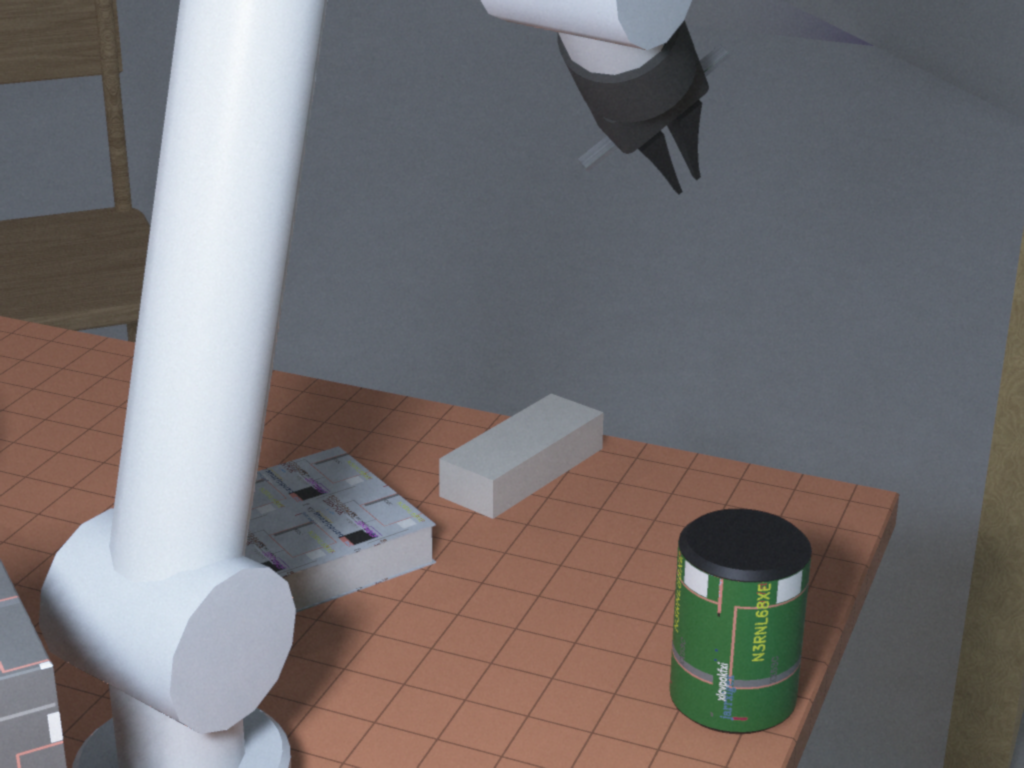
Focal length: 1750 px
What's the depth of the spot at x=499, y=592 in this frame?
112.3 cm

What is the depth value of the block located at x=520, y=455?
122.2 cm

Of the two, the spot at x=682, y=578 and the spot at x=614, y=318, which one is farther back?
The spot at x=614, y=318

